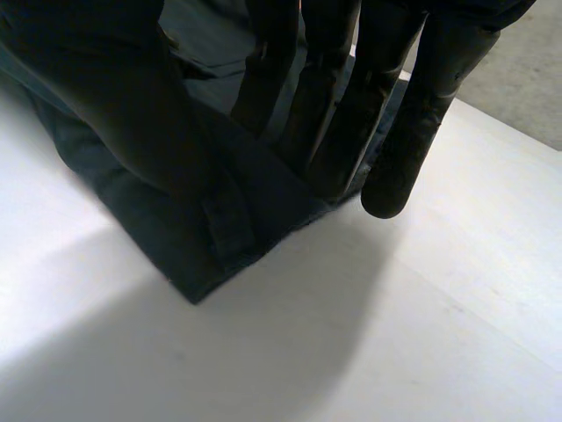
Question: Is point (449, 120) nearer to the camera than point (493, 95), or the other way round?
Answer: point (449, 120)

Question: How far is point (512, 127) from point (493, 95) in mm?
Answer: 62 mm

Question: Give me the depth of point (516, 49). [mm]
Answer: 529 mm

Question: what is distance of point (523, 113) to the camera
[mm]
Answer: 551 mm

Question: How far into the scene is point (522, 87), counting from the camera in mm?
Answer: 541 mm

Question: Estimate how far from the lens point (536, 54) is. [mm]
Answer: 519 mm

Question: Point (512, 127) is how far from the camera in mm?
Answer: 564 mm

